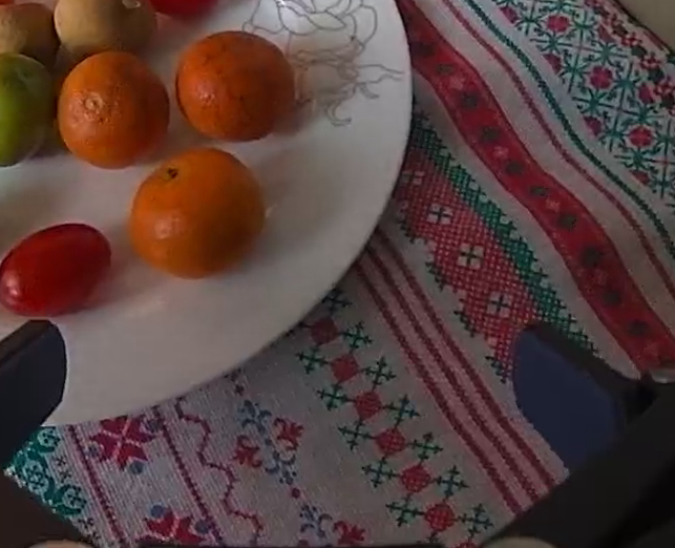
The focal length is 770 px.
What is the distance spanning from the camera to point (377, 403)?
0.193 meters

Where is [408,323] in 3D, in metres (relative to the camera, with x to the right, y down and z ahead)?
(0.018, 0.013, 0.200)

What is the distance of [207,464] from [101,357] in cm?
3.7

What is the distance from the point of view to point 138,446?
0.616 feet

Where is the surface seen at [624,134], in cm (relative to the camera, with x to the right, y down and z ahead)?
(8.5, -3.9, 21.7)

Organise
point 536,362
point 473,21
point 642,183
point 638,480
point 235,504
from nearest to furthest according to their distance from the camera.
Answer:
point 638,480 → point 536,362 → point 235,504 → point 642,183 → point 473,21

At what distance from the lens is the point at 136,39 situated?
213 mm

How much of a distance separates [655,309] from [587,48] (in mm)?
80

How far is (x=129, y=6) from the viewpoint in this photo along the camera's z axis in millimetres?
210

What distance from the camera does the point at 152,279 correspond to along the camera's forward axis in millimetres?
196

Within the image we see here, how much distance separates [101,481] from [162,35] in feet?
0.438

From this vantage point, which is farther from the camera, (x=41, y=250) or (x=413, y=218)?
(x=413, y=218)

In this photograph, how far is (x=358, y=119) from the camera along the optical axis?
211 millimetres

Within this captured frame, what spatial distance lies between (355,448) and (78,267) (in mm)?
81

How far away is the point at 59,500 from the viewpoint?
0.590ft

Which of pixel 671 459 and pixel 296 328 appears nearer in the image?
pixel 671 459

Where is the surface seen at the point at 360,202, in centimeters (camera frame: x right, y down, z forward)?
(0.6, -1.8, 20.0)

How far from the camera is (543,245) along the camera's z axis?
0.201 meters

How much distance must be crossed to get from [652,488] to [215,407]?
0.136 metres

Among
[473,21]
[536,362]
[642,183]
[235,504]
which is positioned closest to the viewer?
[536,362]

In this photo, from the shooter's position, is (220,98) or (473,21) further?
(473,21)

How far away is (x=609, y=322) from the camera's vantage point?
0.648ft

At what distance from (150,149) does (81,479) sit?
3.48 inches
